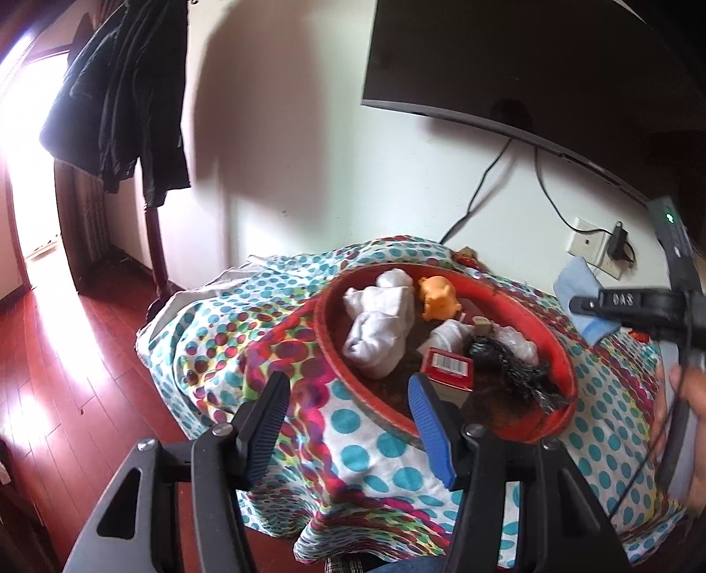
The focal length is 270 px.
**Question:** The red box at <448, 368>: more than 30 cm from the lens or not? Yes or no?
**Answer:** no

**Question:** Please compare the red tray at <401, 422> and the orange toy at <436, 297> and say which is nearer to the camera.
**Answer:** the red tray

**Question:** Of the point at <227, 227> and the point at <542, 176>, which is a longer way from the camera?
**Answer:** the point at <227, 227>

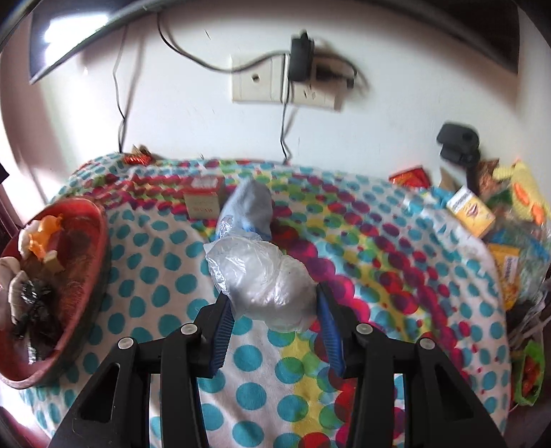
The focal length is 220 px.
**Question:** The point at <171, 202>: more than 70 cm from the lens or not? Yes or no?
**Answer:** no

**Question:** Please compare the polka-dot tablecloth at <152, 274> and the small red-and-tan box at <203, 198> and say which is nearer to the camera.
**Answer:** the polka-dot tablecloth

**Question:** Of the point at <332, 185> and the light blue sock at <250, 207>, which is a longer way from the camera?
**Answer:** the point at <332, 185>

